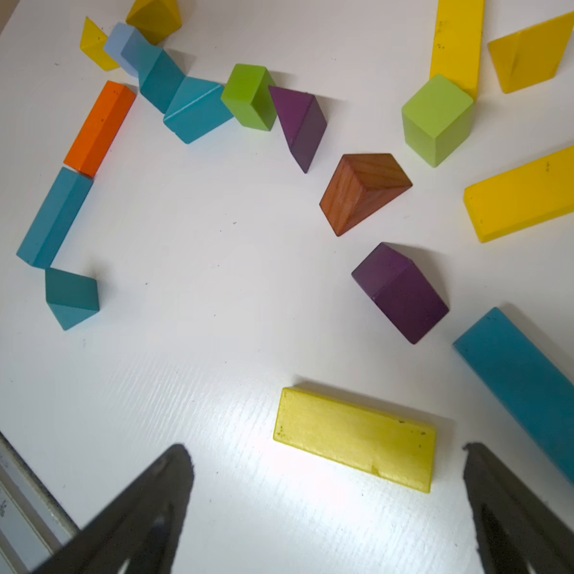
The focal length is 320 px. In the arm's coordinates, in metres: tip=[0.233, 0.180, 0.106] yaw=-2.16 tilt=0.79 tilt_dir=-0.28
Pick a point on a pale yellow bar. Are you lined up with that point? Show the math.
Pale yellow bar: at (356, 436)
Going straight down, the gripper lands at: (370, 426)
Gap right in the image ~ -0.009 m
Gap up in the image ~ -0.005 m
Image right, in the arm's axes = (cos(yaw), sin(yaw)) = (cos(-2.16), sin(-2.16)) = (-0.556, -0.831)
Image up, in the arm's axes = (-sin(yaw), cos(yaw)) = (0.831, -0.556)
Move = gap right * image right + gap up * image up = -0.009 * (-0.556, -0.831) + (-0.005) * (0.831, -0.556) = (0.001, 0.010) m
Target = tip + move = (0.233, 0.180) + (0.001, 0.010) = (0.234, 0.190) m
Distance to move = sqrt(0.001**2 + 0.010**2) = 0.010 m
Lined up (within 0.02 m)? 0.010 < 0.02, so yes
